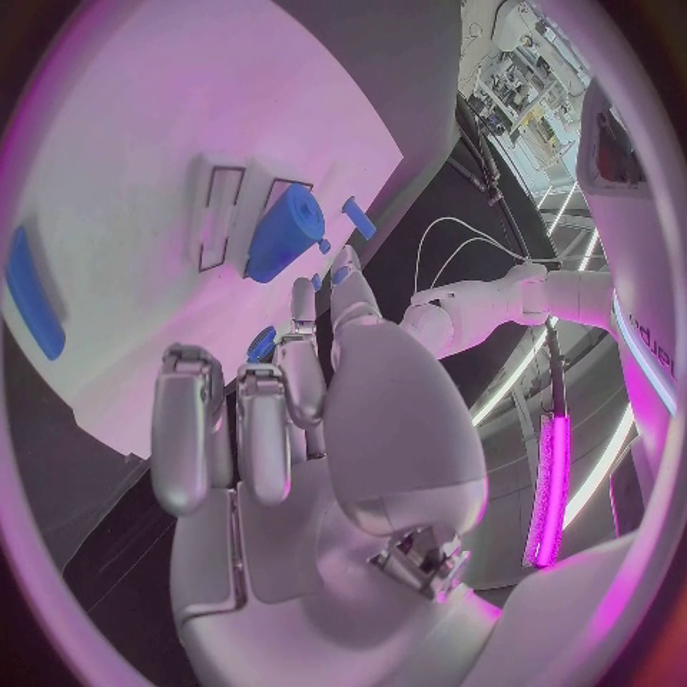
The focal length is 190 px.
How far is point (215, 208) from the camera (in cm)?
7.9
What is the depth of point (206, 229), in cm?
8.4
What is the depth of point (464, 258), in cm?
59.6
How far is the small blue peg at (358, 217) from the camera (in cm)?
20.3
